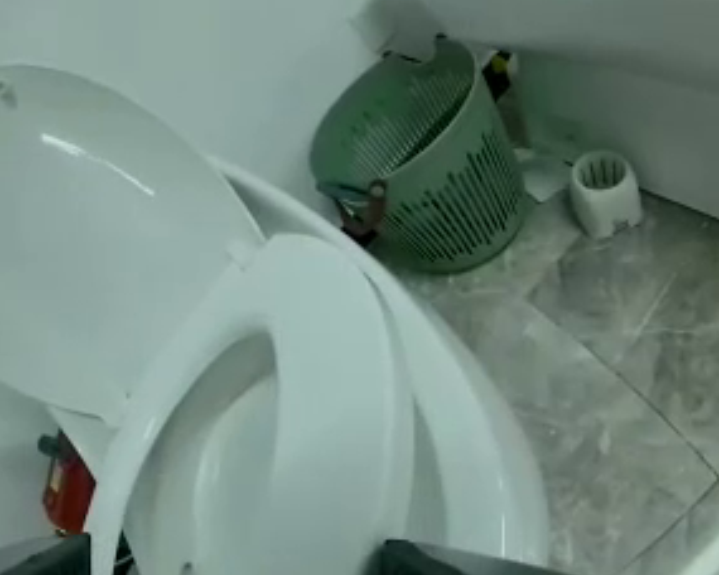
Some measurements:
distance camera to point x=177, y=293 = 40 centimeters
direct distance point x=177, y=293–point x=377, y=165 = 64 centimeters
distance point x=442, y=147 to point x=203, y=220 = 35 centimeters
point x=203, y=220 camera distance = 37 centimeters
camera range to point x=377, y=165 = 91 centimeters
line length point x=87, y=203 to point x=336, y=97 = 60 centimeters
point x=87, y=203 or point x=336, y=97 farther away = Point x=336, y=97
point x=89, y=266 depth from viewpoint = 35 centimeters
